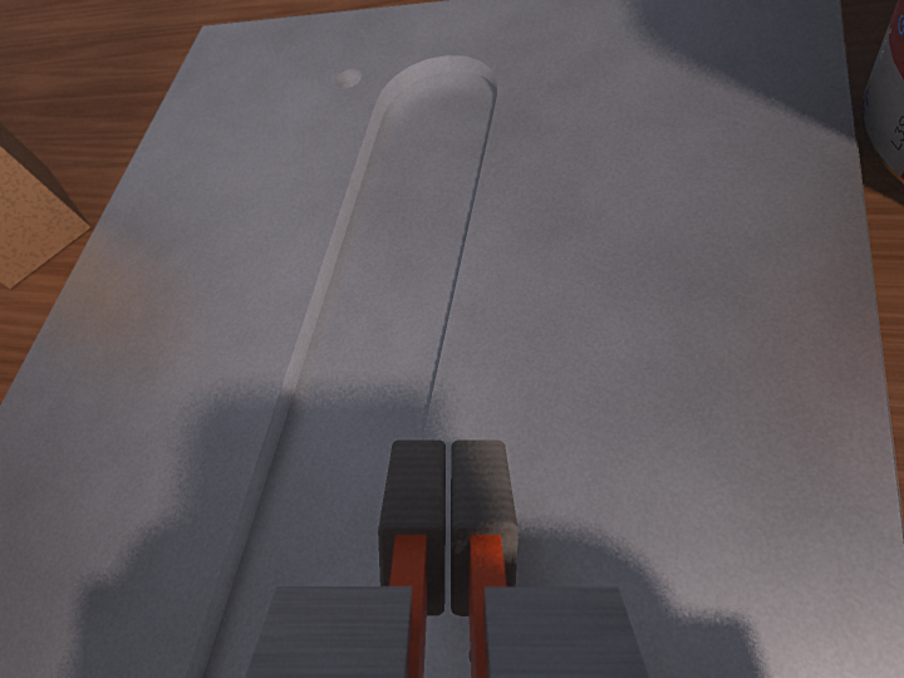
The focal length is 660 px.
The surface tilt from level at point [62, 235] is 90°.
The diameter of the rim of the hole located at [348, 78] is 0.8 cm.
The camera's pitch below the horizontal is 58°.
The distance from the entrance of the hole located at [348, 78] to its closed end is 0.3 cm.
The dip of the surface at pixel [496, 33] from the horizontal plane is 0°.
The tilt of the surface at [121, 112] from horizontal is 0°.
